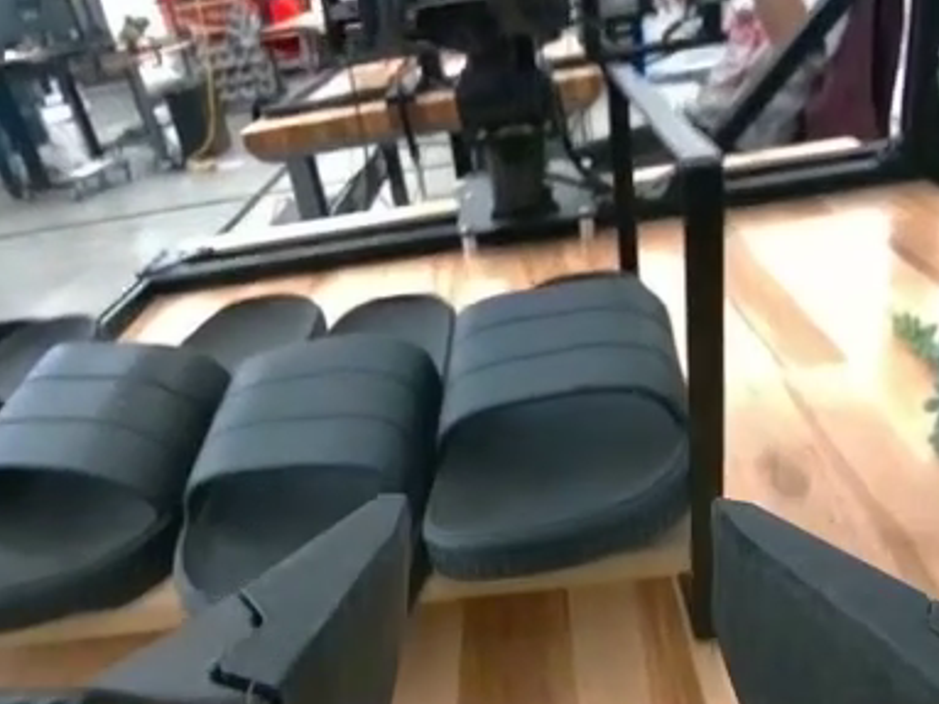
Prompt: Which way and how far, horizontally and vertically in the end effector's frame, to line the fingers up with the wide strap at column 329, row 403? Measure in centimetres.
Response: The gripper should go 7.4 cm left and 4.6 cm down.

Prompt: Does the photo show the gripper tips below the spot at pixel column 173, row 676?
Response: No.

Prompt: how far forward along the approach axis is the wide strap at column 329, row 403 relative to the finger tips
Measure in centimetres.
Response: 17.9 cm forward.

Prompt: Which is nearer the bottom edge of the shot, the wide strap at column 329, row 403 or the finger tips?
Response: The finger tips are closer to the bottom edge than the wide strap at column 329, row 403.

